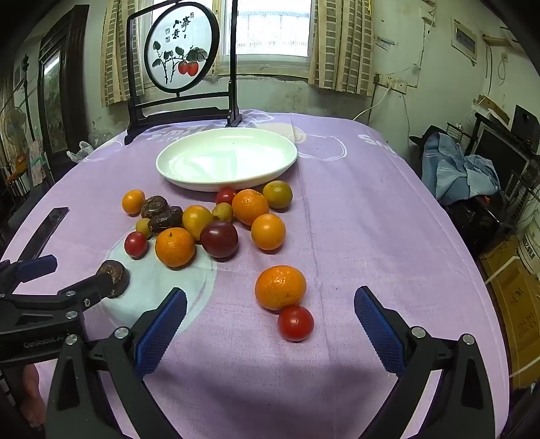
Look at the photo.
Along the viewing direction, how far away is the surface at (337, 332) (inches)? 6.3 inches
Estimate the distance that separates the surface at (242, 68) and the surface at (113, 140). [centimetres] 80.3 centimetres
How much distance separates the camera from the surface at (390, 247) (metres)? 0.230 metres
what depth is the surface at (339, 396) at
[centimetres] 11.8 centimetres
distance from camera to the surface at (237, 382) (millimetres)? 128 millimetres
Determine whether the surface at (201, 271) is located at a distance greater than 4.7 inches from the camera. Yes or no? Yes
